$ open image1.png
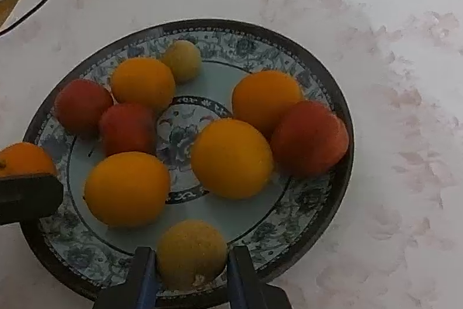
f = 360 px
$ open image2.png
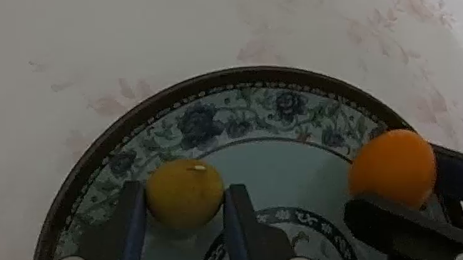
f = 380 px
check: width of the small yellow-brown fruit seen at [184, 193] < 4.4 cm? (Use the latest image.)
yes

